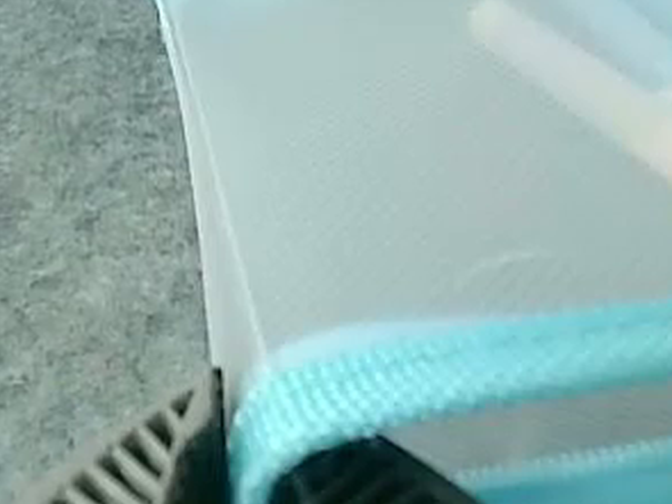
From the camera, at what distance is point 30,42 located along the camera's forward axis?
0.263m

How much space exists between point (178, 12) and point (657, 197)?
0.408 feet

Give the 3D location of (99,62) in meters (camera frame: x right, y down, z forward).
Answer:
(-0.059, -0.047, 0.256)

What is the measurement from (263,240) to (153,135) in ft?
0.184

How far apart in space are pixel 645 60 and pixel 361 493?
147 mm

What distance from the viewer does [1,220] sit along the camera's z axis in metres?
0.233

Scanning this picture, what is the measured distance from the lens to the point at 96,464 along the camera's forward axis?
0.109 meters

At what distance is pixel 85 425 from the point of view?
0.201 m

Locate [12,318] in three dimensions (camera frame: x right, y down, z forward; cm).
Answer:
(-6.9, 1.4, 21.8)

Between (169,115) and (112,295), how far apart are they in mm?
49

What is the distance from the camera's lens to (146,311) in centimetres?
21.5

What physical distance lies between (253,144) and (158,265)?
0.109ft

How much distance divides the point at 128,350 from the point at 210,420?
3.70 inches

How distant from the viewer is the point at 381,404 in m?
0.111

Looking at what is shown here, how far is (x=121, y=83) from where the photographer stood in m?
0.251

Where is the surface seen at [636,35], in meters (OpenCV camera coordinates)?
(0.066, -0.048, 0.226)

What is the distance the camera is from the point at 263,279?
190 millimetres

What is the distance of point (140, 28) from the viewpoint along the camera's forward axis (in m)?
0.261
